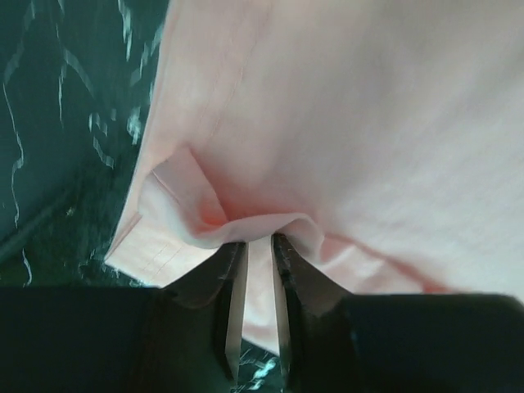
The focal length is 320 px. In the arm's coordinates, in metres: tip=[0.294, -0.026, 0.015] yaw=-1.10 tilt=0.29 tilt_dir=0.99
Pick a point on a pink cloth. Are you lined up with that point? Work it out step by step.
Pink cloth: at (355, 126)
Going straight down, the gripper lands at: (260, 234)
Gap right in the image: about 0.034 m
Gap up in the image: about 0.058 m
Image right, in the arm's axes = (cos(yaw), sin(yaw)) = (cos(-1.10), sin(-1.10)) = (0.454, -0.891)
Image up, in the arm's axes = (-sin(yaw), cos(yaw)) = (0.891, 0.454)
Move = gap right * image right + gap up * image up = 0.034 * (0.454, -0.891) + 0.058 * (0.891, 0.454) = (0.067, -0.004) m
New position = tip + move = (0.294, -0.026) + (0.067, -0.004) = (0.361, -0.030) m
Distance to move = sqrt(0.067^2 + (-0.004)^2) = 0.067 m
Lined up (within 0.02 m)? 0.067 >= 0.02, so no
